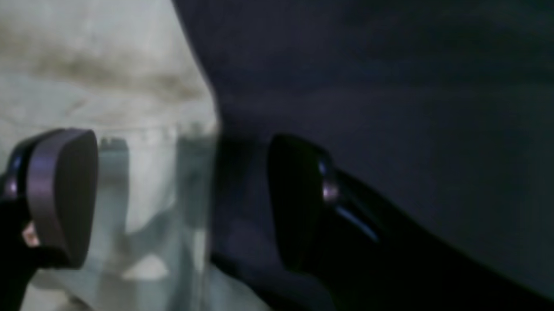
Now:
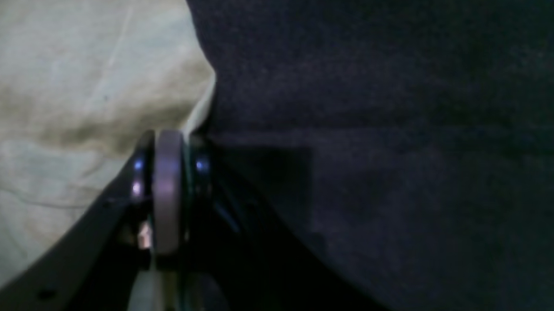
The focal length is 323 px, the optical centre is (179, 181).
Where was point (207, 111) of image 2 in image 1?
[183, 54]
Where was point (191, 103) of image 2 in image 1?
[170, 48]
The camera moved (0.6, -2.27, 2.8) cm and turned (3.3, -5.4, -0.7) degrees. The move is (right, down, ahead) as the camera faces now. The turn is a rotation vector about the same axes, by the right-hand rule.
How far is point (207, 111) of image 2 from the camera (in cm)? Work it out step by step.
Match in image 1: (183, 54)
Lens distortion: small
Without the rotation = (183, 54) rotated by (-3.3, 5.4, 0.7) degrees = (215, 75)
Disparity in y = 75 - 111 = -36 px
Pixels from centre = 75 - 181 = -106 px
Depth = (focal length * move down - pixels from centre * move ahead) / disparity = (323 * (-2.27) - (-106) * 2.8) / (-36) = (-733.21 - (-296.8)) / (-36) = -436.41 / (-36) = 12.1 cm
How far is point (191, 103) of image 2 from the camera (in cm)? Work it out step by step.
Match in image 1: (170, 48)
Lens distortion: small
Without the rotation = (170, 48) rotated by (-3.3, 5.4, 0.7) degrees = (202, 69)
Disparity in y = 69 - 103 = -34 px
Pixels from centre = 69 - 181 = -112 px
Depth = (focal length * move down - pixels from centre * move ahead) / disparity = (323 * (-2.27) - (-112) * 2.8) / (-34) = (-733.21 - (-313.6)) / (-34) = -419.61 / (-34) = 12.3 cm
